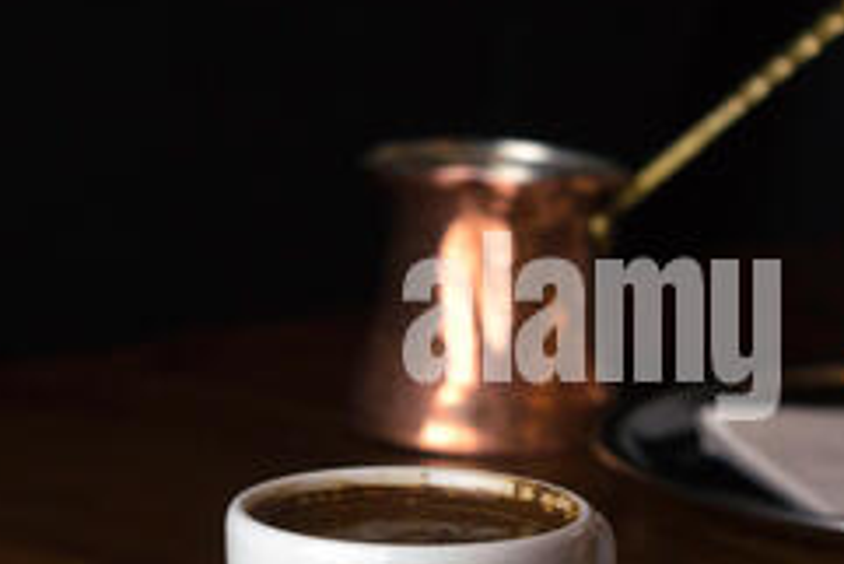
Query: Is it more than 30 inches from the camera to the copper coffee pot at <530, 225>? Reply YES or NO.
Result: YES.
Query: Is it more than 90 inches from the camera to the spot at <61, 499>? Reply YES or NO.
Result: NO.
Query: Is it more than 14 inches from the camera to the rim of cup at <407, 481>? Reply YES or NO.
Result: YES.
Query: Is it more than 60 inches from the camera to the spot at <208, 453>? Reply YES or NO.
Result: NO.
Query: Is it more than 51 inches from the camera to the spot at <698, 429>? Reply YES or NO.
Result: NO.
Query: Is it more than 83 inches from the camera to the spot at <474, 190>? Reply YES or NO.
Result: NO.
Query: Checking: how far is the spot at <61, 499> from the spot at <208, 453> (inches)?
Result: 2.4 inches.
